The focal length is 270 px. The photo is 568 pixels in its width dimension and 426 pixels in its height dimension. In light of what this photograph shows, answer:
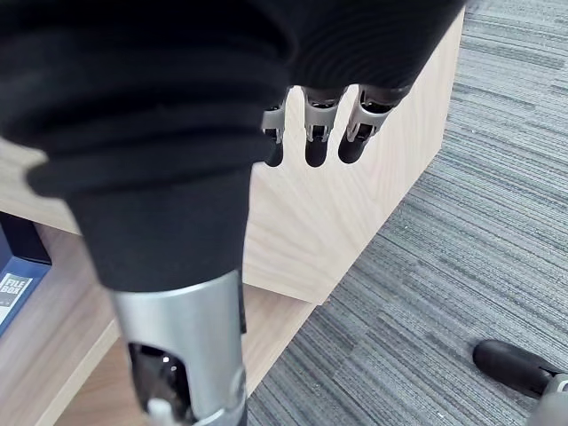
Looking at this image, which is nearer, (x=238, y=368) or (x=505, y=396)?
(x=238, y=368)

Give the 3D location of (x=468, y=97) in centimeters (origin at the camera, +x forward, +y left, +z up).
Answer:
(65.3, -47.4, 31.2)

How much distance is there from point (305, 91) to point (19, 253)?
0.308 m

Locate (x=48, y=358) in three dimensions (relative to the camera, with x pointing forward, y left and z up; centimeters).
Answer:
(23.8, 20.6, -12.2)

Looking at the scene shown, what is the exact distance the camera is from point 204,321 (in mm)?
61

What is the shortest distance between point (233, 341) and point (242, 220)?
0.032m

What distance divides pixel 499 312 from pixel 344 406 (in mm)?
347

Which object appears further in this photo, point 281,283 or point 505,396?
point 505,396

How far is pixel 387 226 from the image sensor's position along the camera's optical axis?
62.8 cm

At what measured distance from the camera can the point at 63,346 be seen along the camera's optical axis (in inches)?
9.22

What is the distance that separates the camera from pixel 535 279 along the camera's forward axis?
19.10 inches

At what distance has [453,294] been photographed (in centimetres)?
53.1

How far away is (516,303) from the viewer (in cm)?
48.6

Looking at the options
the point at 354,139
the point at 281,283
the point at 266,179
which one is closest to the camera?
the point at 354,139

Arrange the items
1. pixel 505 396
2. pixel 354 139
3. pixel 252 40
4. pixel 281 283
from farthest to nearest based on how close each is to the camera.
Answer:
pixel 505 396, pixel 281 283, pixel 354 139, pixel 252 40

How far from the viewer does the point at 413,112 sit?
0.386 m

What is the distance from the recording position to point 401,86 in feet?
0.292

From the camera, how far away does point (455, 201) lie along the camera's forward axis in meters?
0.587

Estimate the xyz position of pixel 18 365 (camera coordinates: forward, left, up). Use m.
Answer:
(0.256, 0.254, -0.140)

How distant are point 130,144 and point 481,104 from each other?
32.71 inches

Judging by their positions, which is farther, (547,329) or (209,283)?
(547,329)

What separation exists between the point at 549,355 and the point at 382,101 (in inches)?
23.88

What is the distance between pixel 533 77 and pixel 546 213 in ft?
1.125
